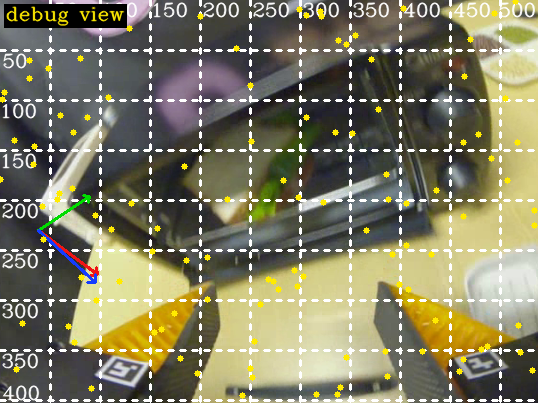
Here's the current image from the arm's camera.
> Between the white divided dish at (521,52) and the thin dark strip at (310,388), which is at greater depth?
the white divided dish
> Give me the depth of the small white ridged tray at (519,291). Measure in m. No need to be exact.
~0.17m
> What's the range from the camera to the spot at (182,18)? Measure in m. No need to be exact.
~0.52m
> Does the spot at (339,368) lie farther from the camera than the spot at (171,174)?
no
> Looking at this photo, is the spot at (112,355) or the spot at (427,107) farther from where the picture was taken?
the spot at (427,107)
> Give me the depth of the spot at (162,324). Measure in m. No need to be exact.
~0.11m
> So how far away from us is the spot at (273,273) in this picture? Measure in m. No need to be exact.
~0.32m
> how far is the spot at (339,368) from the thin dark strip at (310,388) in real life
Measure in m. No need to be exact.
~0.03m
